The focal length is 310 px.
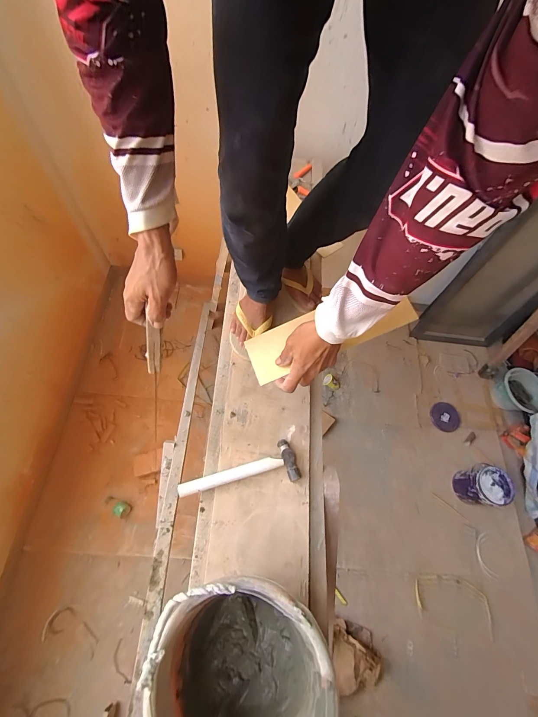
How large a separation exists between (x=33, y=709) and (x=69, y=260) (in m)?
1.821

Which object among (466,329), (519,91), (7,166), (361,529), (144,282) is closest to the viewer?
(519,91)

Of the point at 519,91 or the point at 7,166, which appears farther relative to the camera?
the point at 7,166

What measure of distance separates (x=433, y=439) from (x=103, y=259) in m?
2.206

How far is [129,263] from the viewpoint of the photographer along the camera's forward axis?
194.7 centimetres

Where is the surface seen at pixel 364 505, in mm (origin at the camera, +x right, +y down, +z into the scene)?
(512, 792, 1651)

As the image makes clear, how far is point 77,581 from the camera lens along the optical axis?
1.329 meters

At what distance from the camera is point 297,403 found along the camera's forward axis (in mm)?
755

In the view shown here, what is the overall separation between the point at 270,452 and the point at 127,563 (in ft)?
3.866

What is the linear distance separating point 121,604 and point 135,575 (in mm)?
110

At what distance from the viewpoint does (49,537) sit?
53.40 inches

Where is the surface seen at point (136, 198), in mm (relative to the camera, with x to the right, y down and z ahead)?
(-162, -195, 373)

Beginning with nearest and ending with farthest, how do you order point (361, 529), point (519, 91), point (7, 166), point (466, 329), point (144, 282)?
point (519, 91), point (144, 282), point (7, 166), point (361, 529), point (466, 329)

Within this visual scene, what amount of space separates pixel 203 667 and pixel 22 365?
50.44 inches

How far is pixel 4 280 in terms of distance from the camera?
1.131 metres

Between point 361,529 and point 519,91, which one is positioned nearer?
point 519,91

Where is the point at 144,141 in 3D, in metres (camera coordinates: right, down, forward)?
(-0.141, -0.245, 0.346)

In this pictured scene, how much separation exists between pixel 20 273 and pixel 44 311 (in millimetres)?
208

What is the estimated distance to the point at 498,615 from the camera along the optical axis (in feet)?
4.709

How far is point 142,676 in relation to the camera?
37.8 cm

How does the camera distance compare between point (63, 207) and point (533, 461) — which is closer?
point (63, 207)

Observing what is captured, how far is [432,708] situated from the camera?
4.174 feet

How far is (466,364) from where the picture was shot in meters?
2.012
